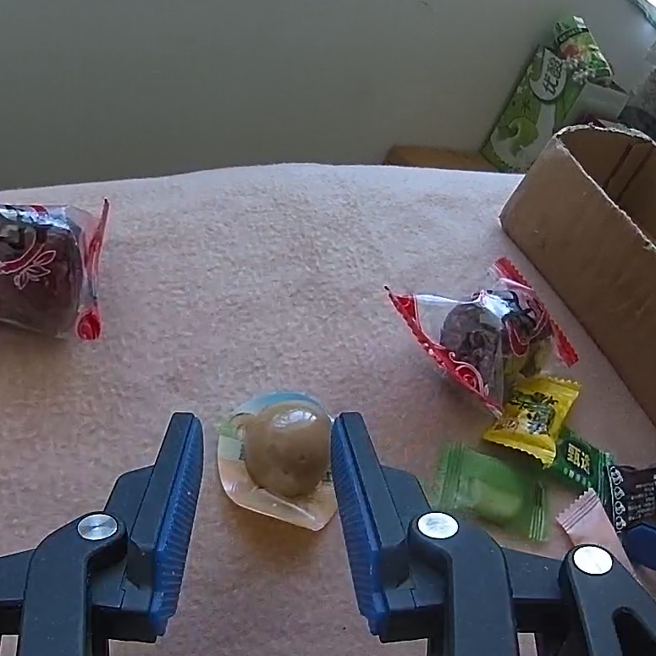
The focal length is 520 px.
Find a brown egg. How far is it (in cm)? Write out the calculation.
Position in the image: (288, 436)
Endpoints: (280, 402), (297, 496)
Apparent span = √((297 - 280)² + (496 - 402)²) = 96 px
Real span ≈ 2.8 cm
Depth = focal length × real span / apparent span = 520 × 2.8 / 96 = 15.2 cm
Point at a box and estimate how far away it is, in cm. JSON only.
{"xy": [626, 238], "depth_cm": 18.5}
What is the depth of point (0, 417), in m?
0.13
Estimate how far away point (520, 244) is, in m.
0.25
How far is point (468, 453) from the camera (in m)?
0.16
